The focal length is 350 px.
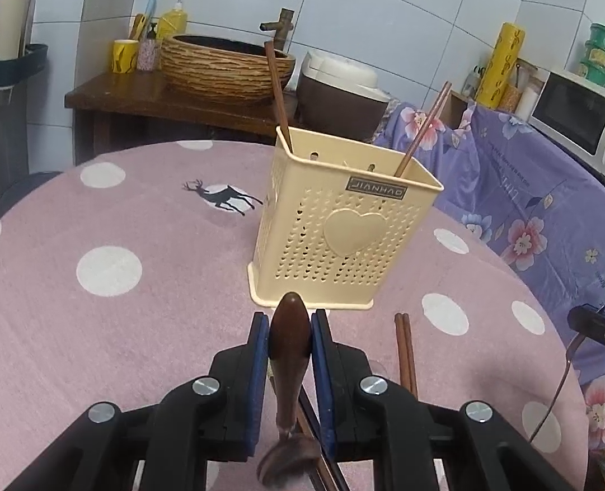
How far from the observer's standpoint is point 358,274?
0.327m

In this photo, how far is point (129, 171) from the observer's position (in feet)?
1.471

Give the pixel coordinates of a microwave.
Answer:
(586, 116)

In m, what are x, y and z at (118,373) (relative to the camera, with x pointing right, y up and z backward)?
(-0.139, -0.100, -0.222)

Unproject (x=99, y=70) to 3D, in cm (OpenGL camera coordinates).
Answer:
(-61.1, 52.5, -80.4)

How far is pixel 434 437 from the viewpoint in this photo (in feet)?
0.217

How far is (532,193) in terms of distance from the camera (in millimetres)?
821

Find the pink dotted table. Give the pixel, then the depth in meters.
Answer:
[111, 306], 0.268 meters

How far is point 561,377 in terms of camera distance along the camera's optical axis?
1.134ft

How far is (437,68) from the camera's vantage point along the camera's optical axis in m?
1.191

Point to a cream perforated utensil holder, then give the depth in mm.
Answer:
[346, 222], 279 mm

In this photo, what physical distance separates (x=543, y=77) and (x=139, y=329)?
1378 mm

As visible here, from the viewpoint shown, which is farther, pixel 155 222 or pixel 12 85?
pixel 12 85

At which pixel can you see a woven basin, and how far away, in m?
[228,71], 0.728 m

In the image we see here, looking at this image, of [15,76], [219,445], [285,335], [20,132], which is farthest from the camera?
[20,132]

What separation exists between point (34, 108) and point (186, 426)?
3.436 feet

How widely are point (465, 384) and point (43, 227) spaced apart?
490mm

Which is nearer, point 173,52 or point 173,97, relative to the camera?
point 173,52

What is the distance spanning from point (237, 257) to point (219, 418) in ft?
1.007

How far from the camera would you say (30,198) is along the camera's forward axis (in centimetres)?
33.5

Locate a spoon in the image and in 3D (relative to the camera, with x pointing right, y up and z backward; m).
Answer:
[290, 350], at (-0.004, -0.035, -0.112)

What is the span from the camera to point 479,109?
1077 millimetres
